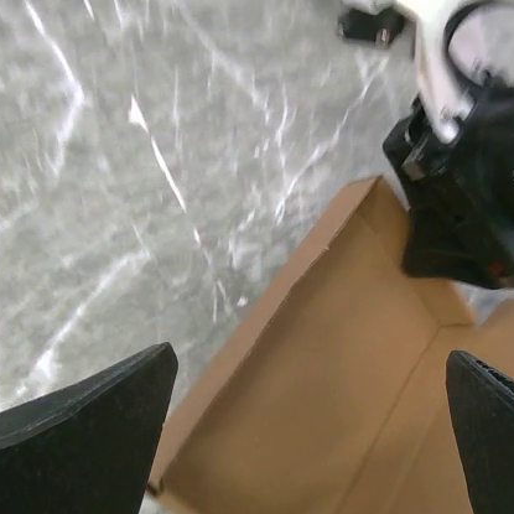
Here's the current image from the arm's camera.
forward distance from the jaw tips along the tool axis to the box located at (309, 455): 32 mm
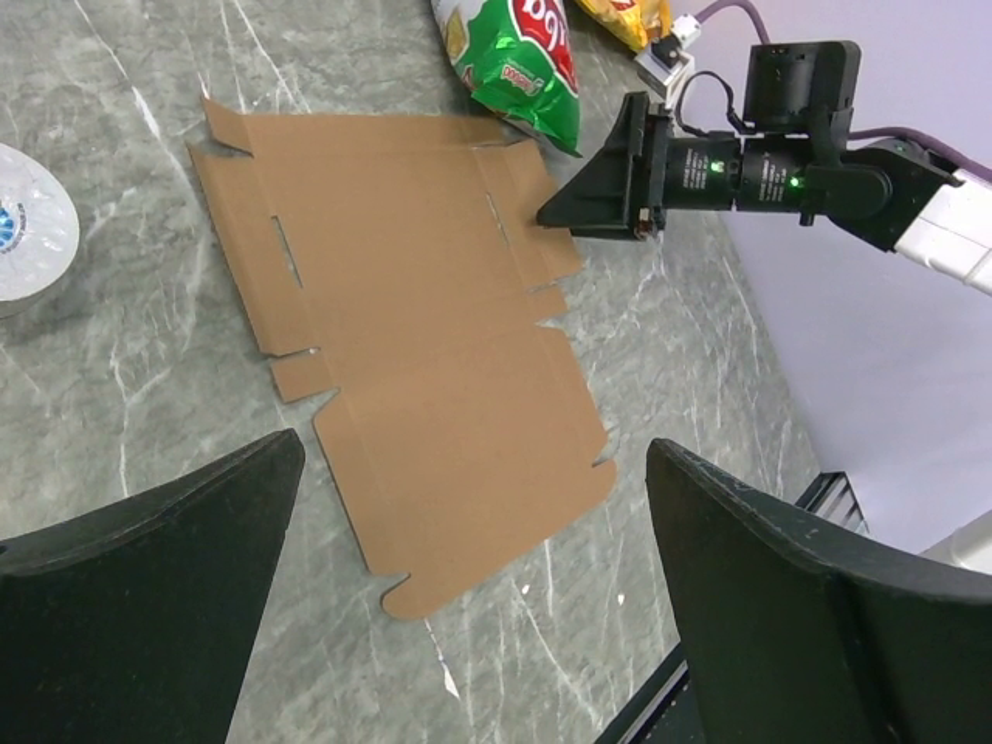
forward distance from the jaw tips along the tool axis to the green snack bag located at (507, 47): 383 mm
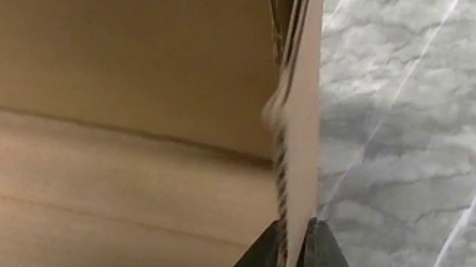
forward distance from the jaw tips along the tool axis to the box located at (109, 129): 55 mm
